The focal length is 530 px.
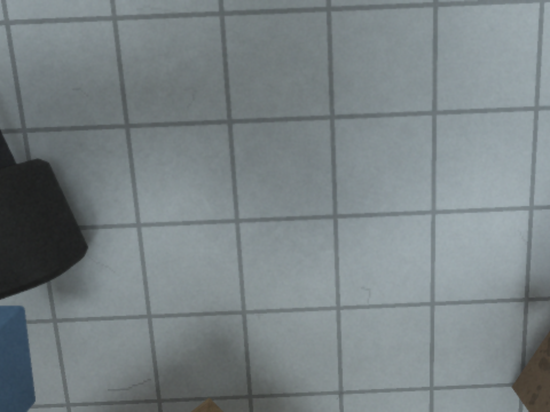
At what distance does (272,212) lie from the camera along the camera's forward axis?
0.421ft

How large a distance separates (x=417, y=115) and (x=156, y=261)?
0.073 m

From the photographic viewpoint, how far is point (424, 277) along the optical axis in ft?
0.426

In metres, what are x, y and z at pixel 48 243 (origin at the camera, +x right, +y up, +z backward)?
(-0.047, -0.008, -0.112)

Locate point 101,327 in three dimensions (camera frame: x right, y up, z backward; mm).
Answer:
(-44, -31, -137)

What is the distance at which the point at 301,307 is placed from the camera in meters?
0.133

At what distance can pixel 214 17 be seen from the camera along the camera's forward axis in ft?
0.390

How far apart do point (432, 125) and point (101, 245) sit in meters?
0.085

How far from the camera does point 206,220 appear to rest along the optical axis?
0.129m

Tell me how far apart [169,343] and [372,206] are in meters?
0.063

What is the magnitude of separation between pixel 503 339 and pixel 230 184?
0.080 meters

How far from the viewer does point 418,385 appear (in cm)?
13.7

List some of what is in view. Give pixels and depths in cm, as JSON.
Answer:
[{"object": "plug", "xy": [2, 220], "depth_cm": 10.7}]

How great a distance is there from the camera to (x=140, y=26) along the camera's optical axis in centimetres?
12.0

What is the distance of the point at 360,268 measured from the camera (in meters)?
0.130
